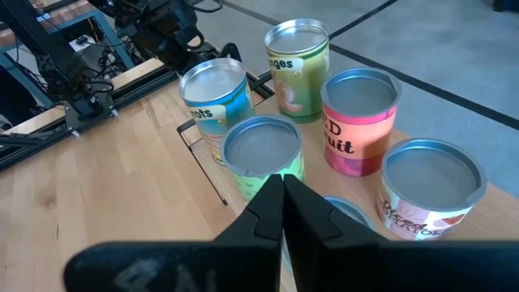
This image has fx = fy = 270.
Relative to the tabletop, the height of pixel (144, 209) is 0.000 m.
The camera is 0.380 m above the tabletop.
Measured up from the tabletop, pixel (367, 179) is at 0.146 m.
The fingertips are 0.286 m off the tabletop.
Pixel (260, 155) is 0.225 m above the tabletop.
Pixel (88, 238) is 0.000 m above the tabletop.
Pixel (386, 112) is 0.227 m above the tabletop.
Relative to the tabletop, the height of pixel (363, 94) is 0.223 m.
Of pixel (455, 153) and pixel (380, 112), pixel (455, 153) is lower.
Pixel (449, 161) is 0.195 m above the tabletop.
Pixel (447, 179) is 0.195 m above the tabletop.
